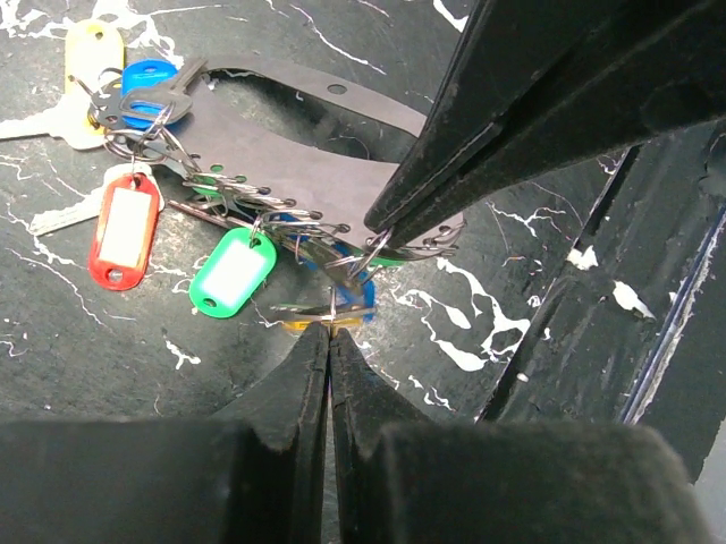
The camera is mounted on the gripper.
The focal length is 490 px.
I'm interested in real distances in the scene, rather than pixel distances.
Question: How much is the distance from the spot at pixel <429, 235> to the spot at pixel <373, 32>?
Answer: approximately 13.4 cm

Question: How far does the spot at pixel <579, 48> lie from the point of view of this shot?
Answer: approximately 8.0 cm

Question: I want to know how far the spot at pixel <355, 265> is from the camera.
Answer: approximately 14.8 cm

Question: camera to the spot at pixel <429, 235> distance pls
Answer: approximately 15.3 cm

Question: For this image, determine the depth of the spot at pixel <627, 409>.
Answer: approximately 26.0 cm

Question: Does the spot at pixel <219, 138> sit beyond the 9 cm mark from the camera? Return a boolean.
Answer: true

